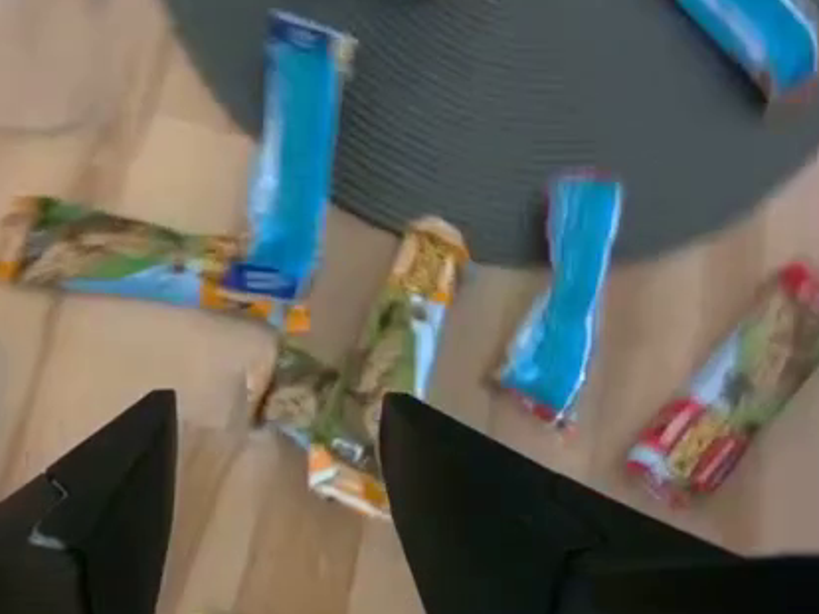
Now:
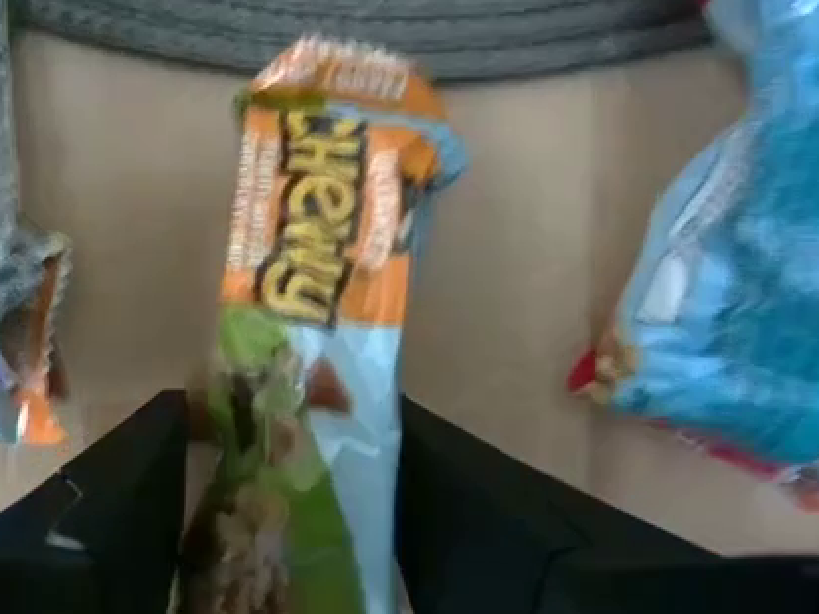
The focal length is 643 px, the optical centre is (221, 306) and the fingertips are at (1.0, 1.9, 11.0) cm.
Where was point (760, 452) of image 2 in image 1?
[546, 404]
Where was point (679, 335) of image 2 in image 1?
[525, 354]
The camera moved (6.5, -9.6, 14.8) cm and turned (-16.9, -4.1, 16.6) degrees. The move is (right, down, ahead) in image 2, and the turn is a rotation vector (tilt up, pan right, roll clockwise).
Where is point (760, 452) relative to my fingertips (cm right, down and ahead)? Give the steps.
Same point in image 1: (546, 404)
Lens distortion: small
Corrected for the turn = (546, 404) rotated by (16.9, 4.1, -16.6) degrees = (601, 105)
Disparity in y = 105 − 452 = -347 px
Pixels from centre = 105 − 306 = -201 px
Depth = (focal length × move down − pixels from centre × move ahead) / disparity = (643 × (-9.6) − (-201) × 14.8) / (-347) = (-6172.8 − (-2974.8)) / (-347) = -3198 / (-347) = 9.2 cm
Right of the camera ≈ 7.9 cm
Down from the camera ≈ 2.1 cm
From the fingertips = (right, down, depth) − fingertips = (7.9, 2.1, 9.2) − (1.0, 1.9, 11.0) = (6.9, 0.2, -1.8) cm
Would the fingertips close on that exact spot? no
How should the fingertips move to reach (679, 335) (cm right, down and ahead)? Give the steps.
Same point in image 1: (525, 354)
Lens distortion: small
Corrected for the turn = (525, 354) rotated by (16.9, 4.1, -16.6) degrees = (570, 58)
Disparity in y = 58 − 335 = -277 px
Pixels from centre = 58 − 306 = -248 px
Depth = (focal length × move down − pixels from centre × move ahead) / disparity = (643 × (-9.6) − (-248) × 14.8) / (-277) = (-6172.8 − (-3670.4)) / (-277) = -2502.4 / (-277) = 9.0 cm
Right of the camera = (x − centre x) × depth / focal length = (679 − 221) × 9.0 / 643 = 6.4 cm
Down from the camera = (y − centre y) × depth / focal length = (335 − 306) × 9.0 / 643 = 0.4 cm
From the fingertips = (right, down, depth) − fingertips = (6.4, 0.4, 9.0) − (1.0, 1.9, 11.0) = (5.4, -1.5, -2.0) cm
Would the fingertips close on that exact spot? no
